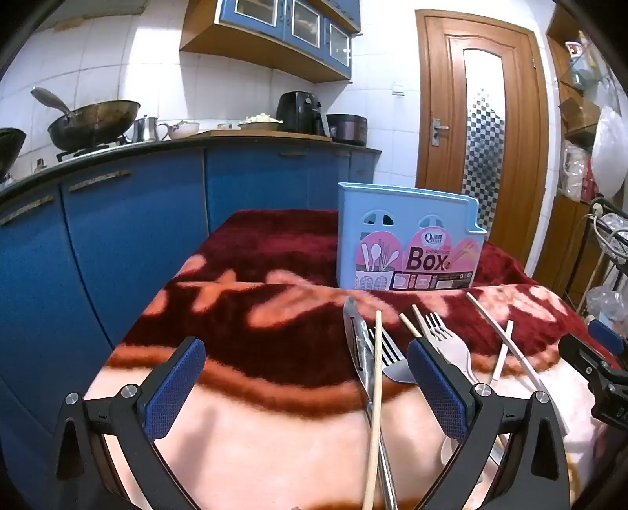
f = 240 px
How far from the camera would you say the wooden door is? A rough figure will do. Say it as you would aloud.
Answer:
ninety-nine centimetres
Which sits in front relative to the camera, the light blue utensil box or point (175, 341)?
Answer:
point (175, 341)
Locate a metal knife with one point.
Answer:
(359, 345)
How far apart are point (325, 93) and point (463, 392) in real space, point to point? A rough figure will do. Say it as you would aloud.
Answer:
one hundred ninety-two centimetres
